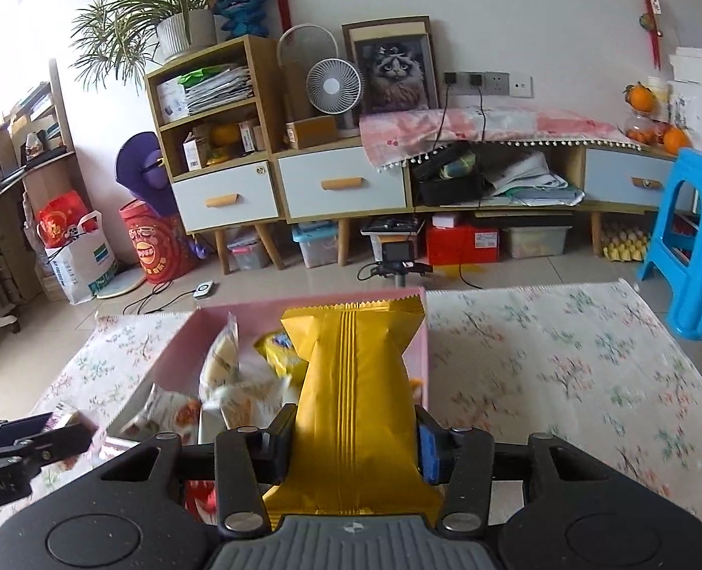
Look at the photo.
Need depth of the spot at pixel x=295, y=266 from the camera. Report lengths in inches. 51.7 inches, roughly.
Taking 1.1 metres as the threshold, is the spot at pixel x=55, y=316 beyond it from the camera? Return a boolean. true
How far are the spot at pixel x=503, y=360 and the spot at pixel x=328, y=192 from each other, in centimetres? Around 88.9 centimetres, point to point.
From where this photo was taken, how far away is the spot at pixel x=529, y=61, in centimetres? The camera is 102.0 centimetres from the spot at pixel x=529, y=61.
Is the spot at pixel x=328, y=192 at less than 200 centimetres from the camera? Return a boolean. true
